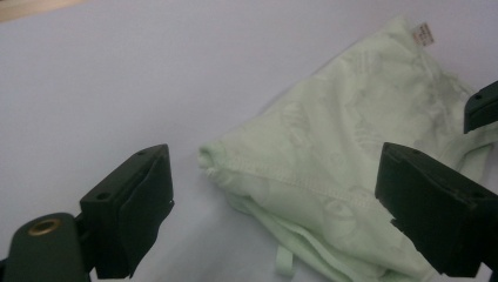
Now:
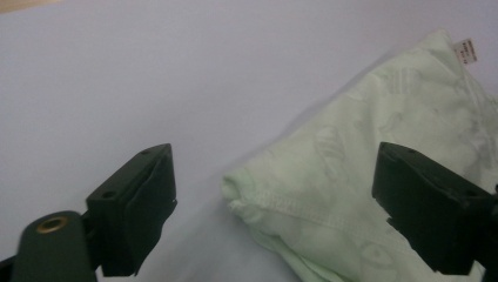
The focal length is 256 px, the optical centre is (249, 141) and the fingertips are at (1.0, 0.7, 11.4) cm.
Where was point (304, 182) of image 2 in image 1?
[271, 148]
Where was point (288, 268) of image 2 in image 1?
[260, 225]
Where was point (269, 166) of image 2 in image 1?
[240, 137]
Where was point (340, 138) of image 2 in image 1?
[305, 111]
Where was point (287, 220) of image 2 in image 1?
[255, 181]
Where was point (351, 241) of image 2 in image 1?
[315, 197]
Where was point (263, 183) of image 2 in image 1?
[234, 150]
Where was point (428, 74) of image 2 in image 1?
[387, 55]
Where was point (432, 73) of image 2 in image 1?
[391, 54]
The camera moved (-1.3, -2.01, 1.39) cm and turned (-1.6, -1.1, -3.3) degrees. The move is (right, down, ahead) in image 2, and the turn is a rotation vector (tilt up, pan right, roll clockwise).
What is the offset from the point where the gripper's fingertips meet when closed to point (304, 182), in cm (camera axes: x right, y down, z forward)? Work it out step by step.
Same point in image 1: (271, 148)
Lens distortion: small
With the camera's turn undone = (271, 148) rotated by (1.6, 1.1, 3.3) degrees = (276, 142)
Disparity in y = 142 - 182 = -40 px
Pixels from centre = 142 - 141 = 1 px
Depth = (focal length × move down - pixels from centre × move ahead) / disparity = (256 × (-2.01) - 1 × 1.39) / (-40) = (-514.56 - 1.39) / (-40) = -515.95 / (-40) = 12.9 cm
Right of the camera = (x - centre x) × depth / focal length = (304 - 249) × 12.9 / 256 = 2.8 cm
Down from the camera = (y - centre y) × depth / focal length = (182 - 141) × 12.9 / 256 = 2.1 cm
From the fingertips = (right, down, depth) - fingertips = (2.8, 2.1, 12.9) - (1.0, 0.7, 11.4) = (1.8, 1.4, 1.5) cm
Would the fingertips close on that exact spot? maybe
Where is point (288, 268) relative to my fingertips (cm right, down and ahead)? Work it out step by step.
Same point in image 1: (260, 225)
Lens distortion: small
With the camera's turn undone = (260, 225) rotated by (1.6, 1.1, 3.3) degrees = (260, 218)
Disparity in y = 218 - 268 = -50 px
Pixels from centre = 218 - 141 = 77 px
Depth = (focal length × move down - pixels from centre × move ahead) / disparity = (256 × (-2.01) - 77 × 1.39) / (-50) = (-514.56 - 107.03) / (-50) = -621.59 / (-50) = 12.4 cm
Right of the camera = (x - centre x) × depth / focal length = (288 - 249) × 12.4 / 256 = 1.9 cm
Down from the camera = (y - centre y) × depth / focal length = (268 - 141) × 12.4 / 256 = 6.2 cm
From the fingertips = (right, down, depth) - fingertips = (1.9, 6.2, 12.4) - (1.0, 0.7, 11.4) = (0.9, 5.5, 1.0) cm
Would the fingertips close on that exact spot? no
